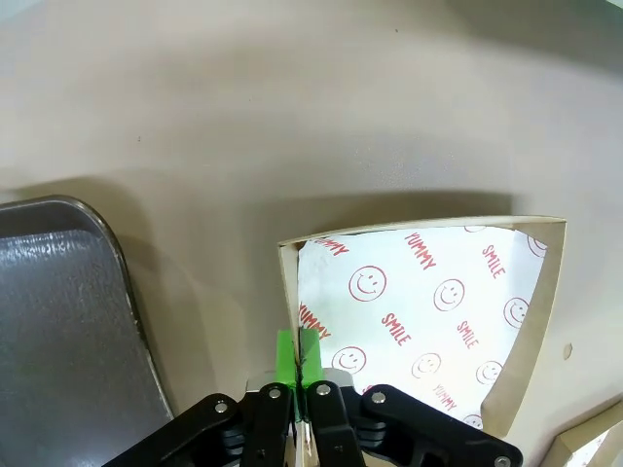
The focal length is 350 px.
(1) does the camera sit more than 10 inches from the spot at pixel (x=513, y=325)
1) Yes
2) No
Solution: 2)
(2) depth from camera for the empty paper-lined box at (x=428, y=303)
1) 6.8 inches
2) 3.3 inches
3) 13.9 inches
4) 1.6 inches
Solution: 1)
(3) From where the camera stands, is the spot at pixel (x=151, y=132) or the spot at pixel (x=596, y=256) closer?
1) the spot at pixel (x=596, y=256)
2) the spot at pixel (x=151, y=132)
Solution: 2)
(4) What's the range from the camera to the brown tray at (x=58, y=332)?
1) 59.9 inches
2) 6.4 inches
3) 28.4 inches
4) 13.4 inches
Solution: 2)
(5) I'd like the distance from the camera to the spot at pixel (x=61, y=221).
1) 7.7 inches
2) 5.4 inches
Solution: 2)
